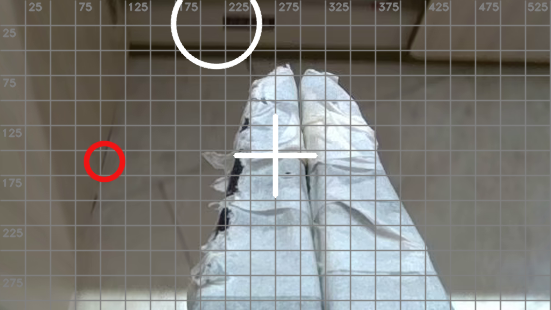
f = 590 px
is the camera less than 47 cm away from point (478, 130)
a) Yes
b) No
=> b) No
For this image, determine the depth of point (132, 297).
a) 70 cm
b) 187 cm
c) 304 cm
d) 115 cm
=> a) 70 cm
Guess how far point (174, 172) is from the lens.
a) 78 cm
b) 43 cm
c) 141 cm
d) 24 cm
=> a) 78 cm
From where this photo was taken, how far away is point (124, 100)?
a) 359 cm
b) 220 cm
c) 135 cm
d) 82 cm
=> d) 82 cm
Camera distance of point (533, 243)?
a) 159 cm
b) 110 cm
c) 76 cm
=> c) 76 cm
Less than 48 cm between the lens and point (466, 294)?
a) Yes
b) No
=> b) No
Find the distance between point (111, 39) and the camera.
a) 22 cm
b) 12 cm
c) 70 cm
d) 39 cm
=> c) 70 cm
